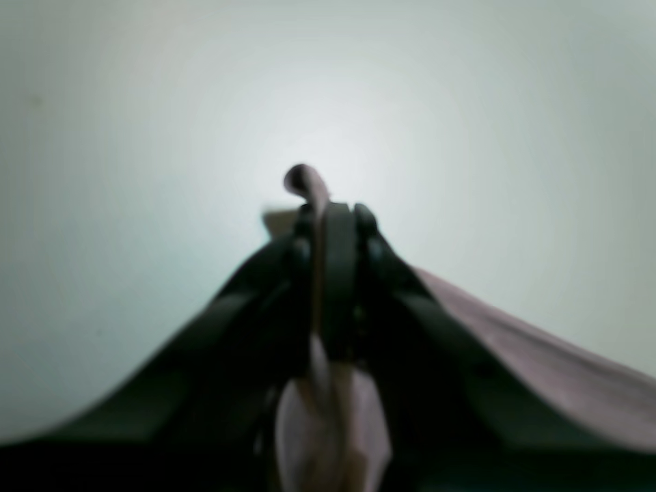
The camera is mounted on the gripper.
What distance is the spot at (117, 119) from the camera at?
119 millimetres.
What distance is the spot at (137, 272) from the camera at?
108 millimetres.
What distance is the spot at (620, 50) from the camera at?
192 millimetres.
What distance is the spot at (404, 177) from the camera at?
142 millimetres.
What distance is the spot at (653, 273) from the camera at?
158 millimetres.
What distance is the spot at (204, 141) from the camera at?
125 millimetres.
